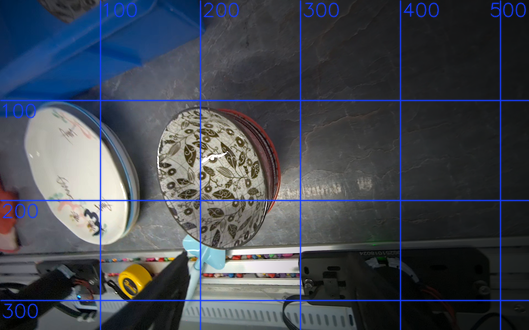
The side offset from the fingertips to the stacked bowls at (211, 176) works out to 6.0 cm to the left.
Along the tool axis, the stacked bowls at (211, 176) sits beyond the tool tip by 11.7 cm.
